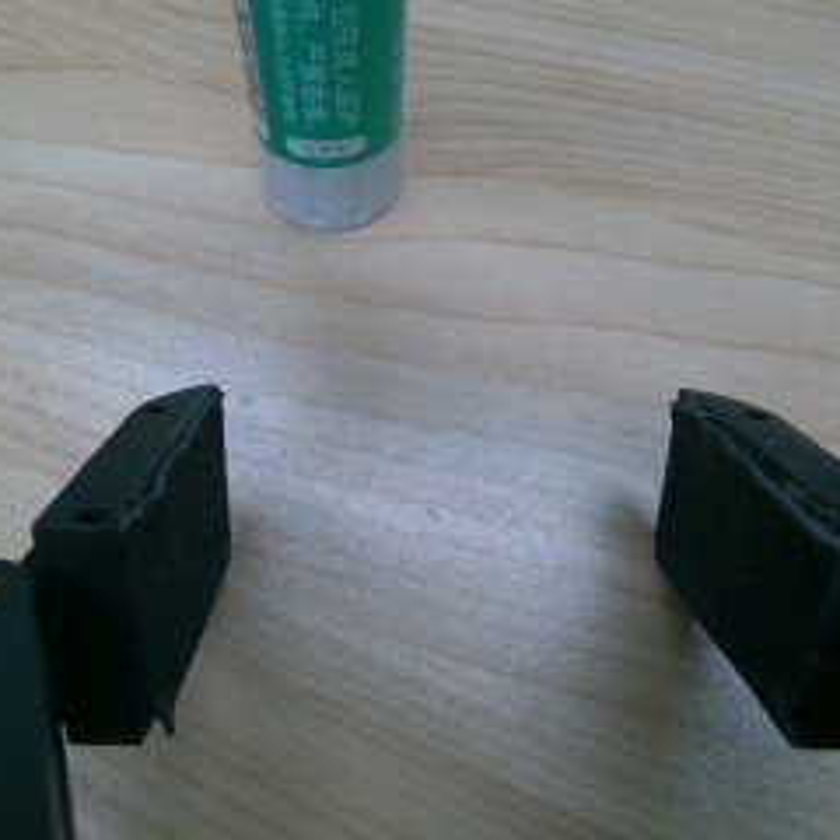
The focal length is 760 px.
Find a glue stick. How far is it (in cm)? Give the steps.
Pixel: (330, 106)
Opposite edges: (257, 115), (400, 115)
Apparent span = 400 − 257 = 143 px
Real span ≈ 2.2 cm
Depth = focal length × real span / apparent span = 760 × 2.2 / 143 = 11.7 cm
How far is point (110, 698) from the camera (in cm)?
6.7
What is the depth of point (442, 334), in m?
0.123
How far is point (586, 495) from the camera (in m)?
0.110
